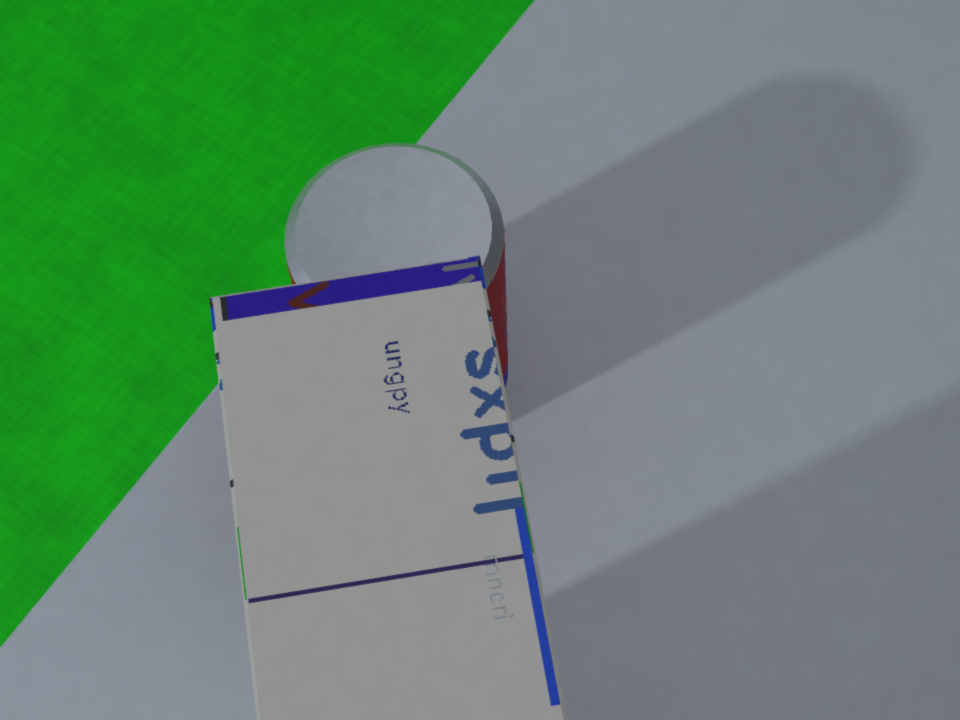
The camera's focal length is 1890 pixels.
**Question:** Distance of the spot at (600, 123) relative to the spot at (468, 170)? I need it in centimeters.
**Answer:** 15.0 cm or so.

**Question:** Determine whether the spot at (363, 555) is positioned at a distance of less than 27 cm from the camera. Yes or no?
**Answer:** No.

**Question:** How far apart are the spot at (323, 439) and the spot at (363, 555) in real space, point to point? I need it in centimeters.
**Answer:** Best guess: 2.7 cm.

**Question:** depth of the spot at (369, 93)
I need it in centimeters.
**Answer:** Its depth is about 163.4 cm.

**Question:** Between the spot at (468, 170) and the spot at (399, 450), which is nearer the lens?
**Answer:** Should be the spot at (399, 450).

**Question:** distance from the spot at (456, 541) to the spot at (399, 450)? I need it in centimeters.
**Answer:** It's about 2.3 cm.

**Question:** Is the spot at (323, 439) at less than 30 cm from the camera? Yes or no?
**Answer:** No.

**Question:** Depth to the spot at (456, 541), please. I need it in centimeters.
**Answer:** 37.5 cm.

